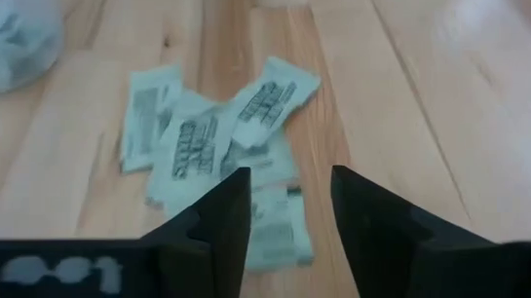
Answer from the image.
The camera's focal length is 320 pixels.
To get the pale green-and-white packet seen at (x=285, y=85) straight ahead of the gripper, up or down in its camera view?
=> Up.
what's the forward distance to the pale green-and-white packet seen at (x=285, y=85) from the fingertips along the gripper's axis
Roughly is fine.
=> 8 cm.
